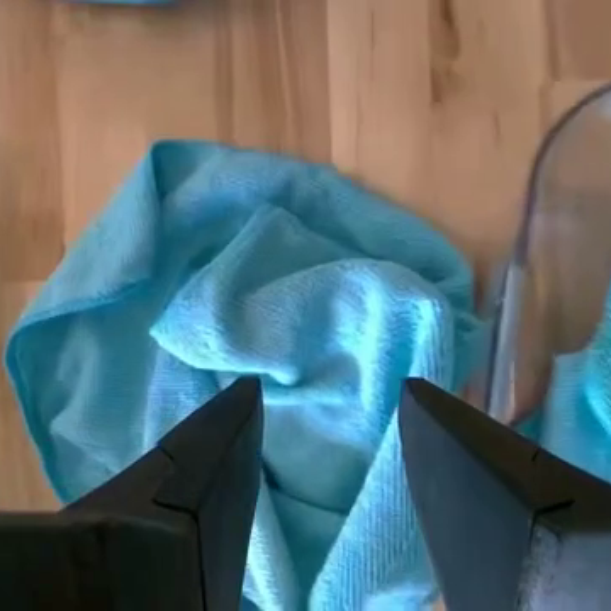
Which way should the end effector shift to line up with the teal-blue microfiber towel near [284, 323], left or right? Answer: Left.
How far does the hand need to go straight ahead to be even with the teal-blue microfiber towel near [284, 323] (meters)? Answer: 0.103 m.
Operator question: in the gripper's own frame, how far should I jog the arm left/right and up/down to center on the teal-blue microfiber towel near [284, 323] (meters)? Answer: Left 0.012 m; down 0.023 m.
